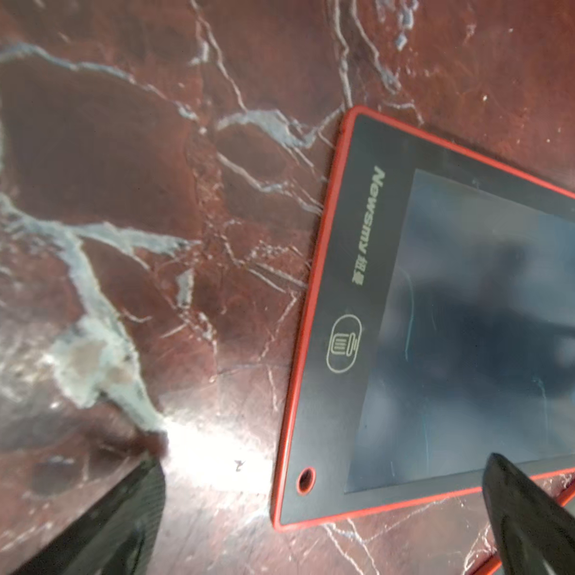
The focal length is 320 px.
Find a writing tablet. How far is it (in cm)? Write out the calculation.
Location: (482, 278)
Endpoints: (393, 508), (514, 169)
Apparent size = sqrt((514 - 393)^2 + (508 - 169)^2) = 360 px
Actual size: about 14.5 cm
Distance from the camera = focal length * actual size / apparent size = 320 * 14.5 / 360 = 12.9 cm
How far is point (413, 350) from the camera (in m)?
0.129
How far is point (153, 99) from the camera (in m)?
0.082
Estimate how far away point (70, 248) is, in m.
0.082
